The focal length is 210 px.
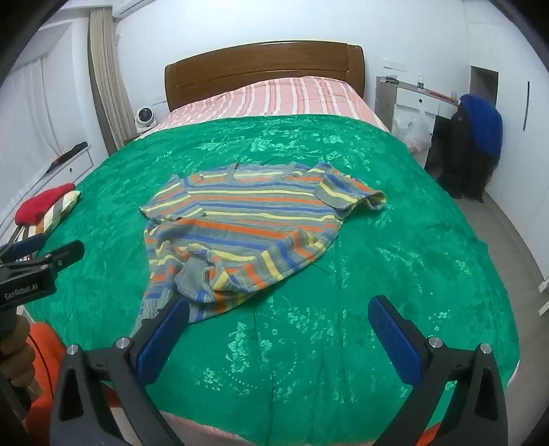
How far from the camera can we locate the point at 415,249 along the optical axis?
0.295 meters

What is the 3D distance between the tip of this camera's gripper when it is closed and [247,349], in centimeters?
13.6

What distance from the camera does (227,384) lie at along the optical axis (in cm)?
18.9

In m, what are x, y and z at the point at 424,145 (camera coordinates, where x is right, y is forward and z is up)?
(1.181, 1.282, 0.726)

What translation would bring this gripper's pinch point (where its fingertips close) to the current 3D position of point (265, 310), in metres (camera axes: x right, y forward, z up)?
(-0.016, 0.125, -0.058)

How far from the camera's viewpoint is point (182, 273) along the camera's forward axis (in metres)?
0.243

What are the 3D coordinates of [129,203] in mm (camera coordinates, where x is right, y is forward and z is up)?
(-399, 465, 87)

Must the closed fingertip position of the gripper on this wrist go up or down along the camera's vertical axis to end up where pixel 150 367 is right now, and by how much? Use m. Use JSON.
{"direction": "down", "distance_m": 0.018}

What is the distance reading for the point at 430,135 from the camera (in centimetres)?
121.2

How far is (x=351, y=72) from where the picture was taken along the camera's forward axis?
1.288 metres

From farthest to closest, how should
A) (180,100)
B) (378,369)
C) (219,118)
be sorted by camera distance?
(180,100), (219,118), (378,369)

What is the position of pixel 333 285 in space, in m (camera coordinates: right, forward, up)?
(0.076, 0.275, -0.068)

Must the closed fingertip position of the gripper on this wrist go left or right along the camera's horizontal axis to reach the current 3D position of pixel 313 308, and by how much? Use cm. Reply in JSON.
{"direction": "right", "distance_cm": 4.4}

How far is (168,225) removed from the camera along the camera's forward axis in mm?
338

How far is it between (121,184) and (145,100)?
6.435ft

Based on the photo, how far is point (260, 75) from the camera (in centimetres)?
139.5

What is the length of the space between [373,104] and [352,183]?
5.676 ft

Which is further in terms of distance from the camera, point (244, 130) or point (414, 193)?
point (244, 130)

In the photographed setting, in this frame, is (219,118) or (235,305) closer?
(235,305)

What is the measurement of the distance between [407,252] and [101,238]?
630mm

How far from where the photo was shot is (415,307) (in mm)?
233

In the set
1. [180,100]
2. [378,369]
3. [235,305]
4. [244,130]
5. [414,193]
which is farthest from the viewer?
[180,100]

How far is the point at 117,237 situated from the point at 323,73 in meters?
1.799

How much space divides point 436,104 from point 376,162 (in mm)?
1347

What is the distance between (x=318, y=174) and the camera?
47.4 cm

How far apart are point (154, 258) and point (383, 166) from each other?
557 millimetres

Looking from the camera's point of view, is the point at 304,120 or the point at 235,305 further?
the point at 304,120
